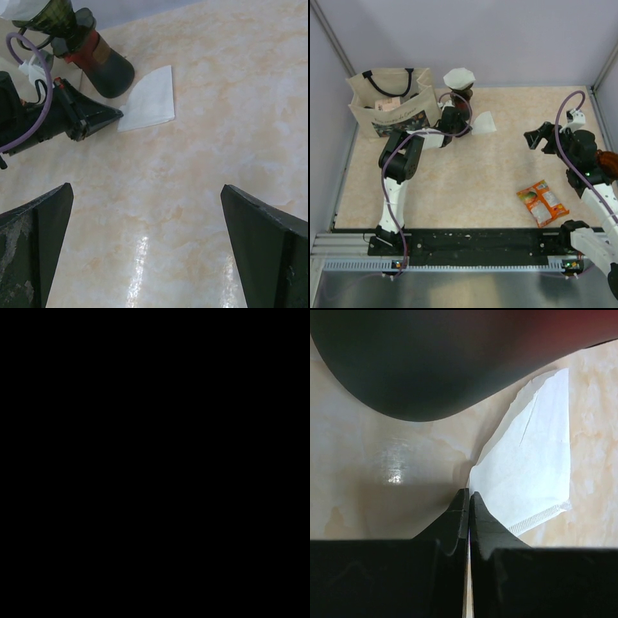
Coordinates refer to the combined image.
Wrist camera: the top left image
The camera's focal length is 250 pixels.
1. How far is the olive translucent dripper at (57, 18) beyond where the jaws currently end, along the gripper axis?
31.2 centimeters
2. The dark vessel at (105, 66): left or right of the hand?
Left
3. What is the remaining forward travel for the fingers to reach the dark vessel at (105, 66)?
34.2 centimeters
